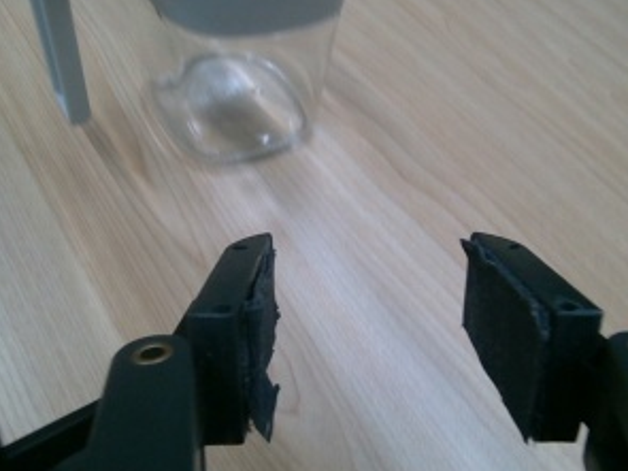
What is the true 3D distance from point (x=175, y=152) to point (x=384, y=397)?
Point (x=175, y=152) and point (x=384, y=397) are 5.5 inches apart.
For this image, is the camera closer to point (x=13, y=163) or not, when compared with point (x=384, y=397)?
No
How far from the camera would you say point (x=7, y=207) is?
Point (x=7, y=207) appears at a camera distance of 7.4 inches.
Can you measure point (x=529, y=273) to point (x=7, y=207)?
Point (x=7, y=207) lies at a distance from point (x=529, y=273) of about 7.6 inches.
Distance of point (x=69, y=195) relative to point (x=13, y=163)?
The distance separating point (x=13, y=163) and point (x=69, y=195) is roughly 1.1 inches.
point (x=529, y=273) or point (x=154, y=241) nearer to camera
Comparing how far point (x=529, y=273) and point (x=154, y=241) are from the camera, the nearer is point (x=529, y=273).
what is distance of point (x=69, y=195) to the camera
The range from the camera to point (x=69, y=195) is 7.7 inches.
Guess how far point (x=175, y=152) is from the lens.
Point (x=175, y=152) is at a depth of 8.5 inches.
